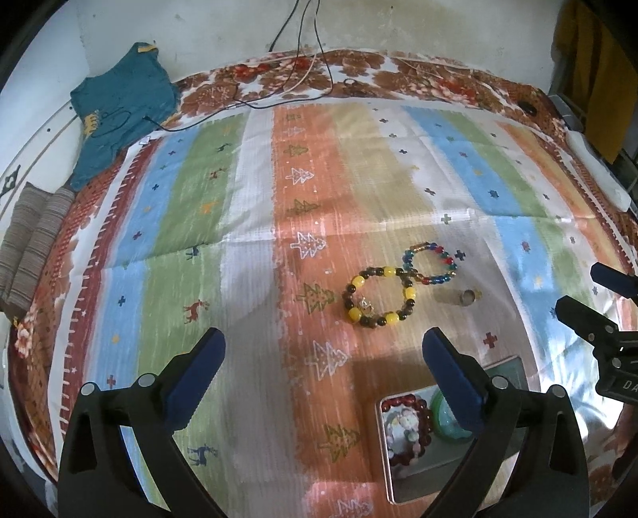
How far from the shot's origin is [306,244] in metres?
0.29

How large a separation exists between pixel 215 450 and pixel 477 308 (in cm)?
32.3

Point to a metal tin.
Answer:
(389, 462)

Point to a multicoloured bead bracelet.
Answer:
(431, 263)

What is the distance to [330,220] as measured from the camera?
1.020ft

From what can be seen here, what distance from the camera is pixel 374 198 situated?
1.090 feet

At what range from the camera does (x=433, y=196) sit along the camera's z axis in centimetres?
33.2

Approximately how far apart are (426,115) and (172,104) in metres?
0.73

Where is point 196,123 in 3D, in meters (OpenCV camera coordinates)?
(-0.318, -0.350, 0.483)

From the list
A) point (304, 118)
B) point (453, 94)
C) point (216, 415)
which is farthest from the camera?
point (453, 94)

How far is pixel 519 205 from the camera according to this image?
0.33 m

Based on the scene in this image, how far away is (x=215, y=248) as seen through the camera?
0.28 metres

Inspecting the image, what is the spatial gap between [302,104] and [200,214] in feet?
1.24

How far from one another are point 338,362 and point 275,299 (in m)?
0.09

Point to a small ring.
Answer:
(467, 297)

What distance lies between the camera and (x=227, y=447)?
0.552ft

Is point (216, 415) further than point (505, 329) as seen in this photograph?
No

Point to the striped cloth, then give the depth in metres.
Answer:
(191, 223), 0.313 metres

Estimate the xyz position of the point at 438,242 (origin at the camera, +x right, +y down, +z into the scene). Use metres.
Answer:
(0.148, -0.026, 0.292)

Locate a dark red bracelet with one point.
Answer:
(423, 420)

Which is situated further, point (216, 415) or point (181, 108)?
point (181, 108)

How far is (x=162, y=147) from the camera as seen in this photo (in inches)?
17.31

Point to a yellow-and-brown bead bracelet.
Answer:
(379, 297)
